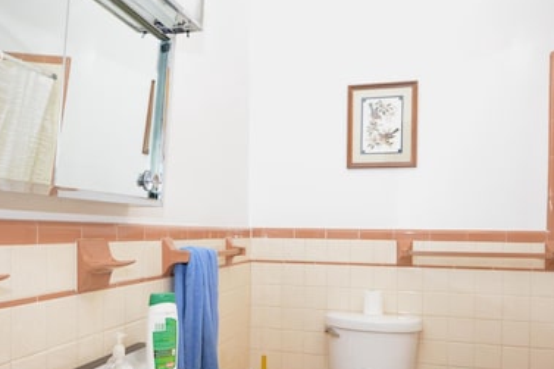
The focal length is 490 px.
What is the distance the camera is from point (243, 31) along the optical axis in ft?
7.99

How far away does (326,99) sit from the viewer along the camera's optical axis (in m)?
2.44

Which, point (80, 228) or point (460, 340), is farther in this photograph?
point (460, 340)

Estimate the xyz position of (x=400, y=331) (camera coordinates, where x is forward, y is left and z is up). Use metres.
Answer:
(2.06, -0.52, -0.63)

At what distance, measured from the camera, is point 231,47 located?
2.23 m

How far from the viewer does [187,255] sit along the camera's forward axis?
1472 mm

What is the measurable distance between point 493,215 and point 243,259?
1127 mm

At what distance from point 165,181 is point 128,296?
0.35 m

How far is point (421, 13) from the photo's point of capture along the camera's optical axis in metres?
2.37

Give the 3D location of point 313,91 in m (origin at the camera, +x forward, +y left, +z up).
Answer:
(2.46, -0.17, 0.45)

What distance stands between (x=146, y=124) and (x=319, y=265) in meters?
1.28

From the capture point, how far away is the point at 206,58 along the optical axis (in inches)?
75.5

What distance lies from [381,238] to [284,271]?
49cm

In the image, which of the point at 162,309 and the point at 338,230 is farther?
the point at 338,230

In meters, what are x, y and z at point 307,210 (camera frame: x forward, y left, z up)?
(2.40, -0.15, -0.14)

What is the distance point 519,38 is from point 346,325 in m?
1.46

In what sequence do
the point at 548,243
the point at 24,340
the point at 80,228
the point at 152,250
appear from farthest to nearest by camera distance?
the point at 548,243 → the point at 152,250 → the point at 80,228 → the point at 24,340

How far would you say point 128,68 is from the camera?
49.9 inches

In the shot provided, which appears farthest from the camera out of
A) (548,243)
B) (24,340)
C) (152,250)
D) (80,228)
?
(548,243)

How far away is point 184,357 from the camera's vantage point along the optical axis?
1.41 meters

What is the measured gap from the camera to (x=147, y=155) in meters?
1.35

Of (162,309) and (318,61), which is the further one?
(318,61)

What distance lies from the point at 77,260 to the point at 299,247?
1.44m
